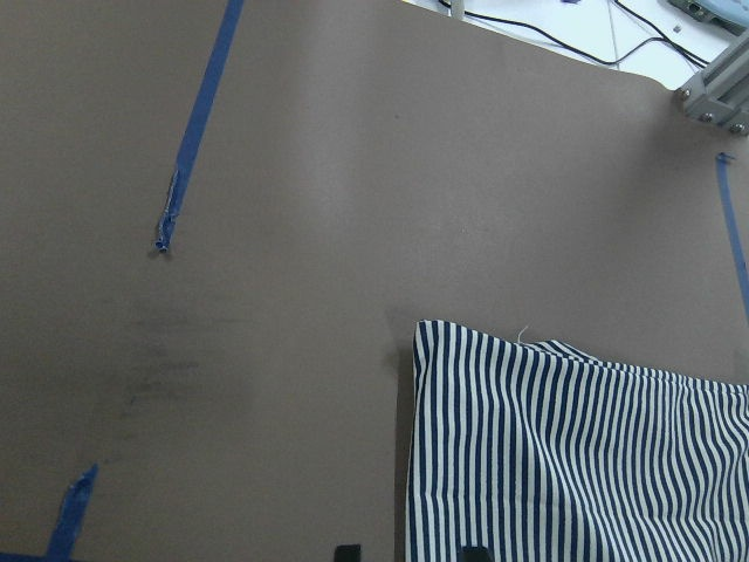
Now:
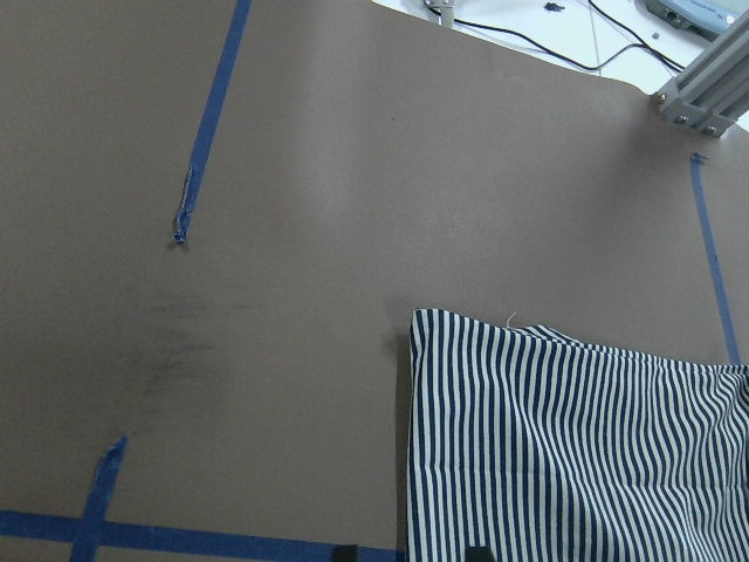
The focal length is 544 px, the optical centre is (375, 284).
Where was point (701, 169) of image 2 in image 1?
[728, 169]
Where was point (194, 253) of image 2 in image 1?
[178, 262]
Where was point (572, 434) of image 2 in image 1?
[589, 461]
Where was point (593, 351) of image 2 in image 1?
[613, 370]
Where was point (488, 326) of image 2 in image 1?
[498, 340]
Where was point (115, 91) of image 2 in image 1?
[97, 87]
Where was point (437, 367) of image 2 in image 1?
[441, 384]
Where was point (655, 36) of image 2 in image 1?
[677, 30]
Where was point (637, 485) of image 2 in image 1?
[659, 517]
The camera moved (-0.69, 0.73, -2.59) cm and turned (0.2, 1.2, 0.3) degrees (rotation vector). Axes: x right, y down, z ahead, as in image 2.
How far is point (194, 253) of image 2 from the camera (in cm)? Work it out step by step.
Match in image 1: (178, 262)
Lens distortion: small
With the camera's turn undone = (178, 262) rotated by (-0.2, -1.2, -0.3) degrees = (165, 265)
Shift in x = 165 - 194 = -29 px
Pixels from centre = 165 - 375 = -210 px
Depth = (focal length * move right - pixels from centre * move ahead) / shift = (544 * (-0.69) - (-210) * (-2.59)) / (-29) = (-375.36 - 543.9) / (-29) = -919.26 / (-29) = 31.7 cm
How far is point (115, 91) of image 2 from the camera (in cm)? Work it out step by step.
Match in image 1: (97, 87)
Lens distortion: small
With the camera's turn undone = (97, 87) rotated by (-0.2, -1.2, -0.3) degrees = (82, 88)
Shift in x = 82 - 115 = -33 px
Pixels from centre = 82 - 375 = -293 px
Depth = (focal length * move right - pixels from centre * move ahead) / shift = (544 * (-0.69) - (-293) * (-2.59)) / (-33) = (-375.36 - 758.87) / (-33) = -1134.23 / (-33) = 34.4 cm
